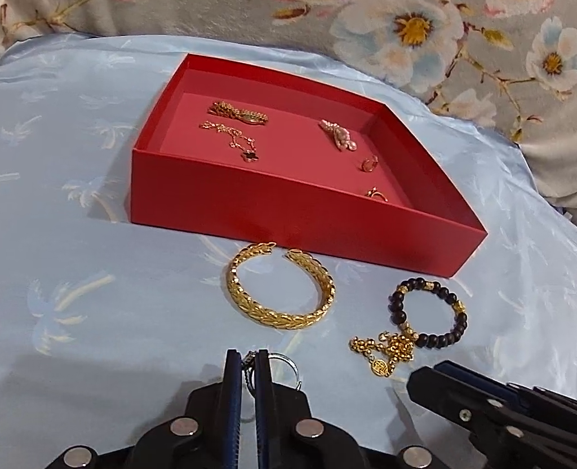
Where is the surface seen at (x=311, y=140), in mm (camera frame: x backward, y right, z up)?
(-356, 26, 99)

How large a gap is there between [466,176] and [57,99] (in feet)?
1.622

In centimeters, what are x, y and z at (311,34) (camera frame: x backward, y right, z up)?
(-49.2, 4.5, 32.3)

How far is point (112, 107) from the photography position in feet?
0.966

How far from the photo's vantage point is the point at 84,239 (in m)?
0.167

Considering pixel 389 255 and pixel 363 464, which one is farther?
pixel 389 255

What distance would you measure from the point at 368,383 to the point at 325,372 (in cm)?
2.4

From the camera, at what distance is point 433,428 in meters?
0.149

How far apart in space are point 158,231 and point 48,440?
0.129m

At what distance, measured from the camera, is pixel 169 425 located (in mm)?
71

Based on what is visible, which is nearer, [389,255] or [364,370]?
[364,370]

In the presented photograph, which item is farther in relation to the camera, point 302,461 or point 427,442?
point 427,442

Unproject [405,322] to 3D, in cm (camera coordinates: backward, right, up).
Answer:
(-19.6, 7.2, -5.1)

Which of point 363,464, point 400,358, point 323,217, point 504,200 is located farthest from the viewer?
point 504,200

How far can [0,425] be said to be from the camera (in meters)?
0.082

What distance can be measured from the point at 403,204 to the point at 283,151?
0.123m

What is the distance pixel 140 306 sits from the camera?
0.491 feet

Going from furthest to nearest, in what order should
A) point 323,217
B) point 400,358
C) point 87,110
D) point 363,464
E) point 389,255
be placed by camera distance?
point 87,110
point 389,255
point 323,217
point 400,358
point 363,464

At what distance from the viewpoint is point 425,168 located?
0.311m

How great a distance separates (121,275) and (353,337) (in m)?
0.126

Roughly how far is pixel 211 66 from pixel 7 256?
0.961 ft

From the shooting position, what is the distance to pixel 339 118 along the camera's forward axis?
0.407m

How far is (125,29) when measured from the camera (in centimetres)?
43.4
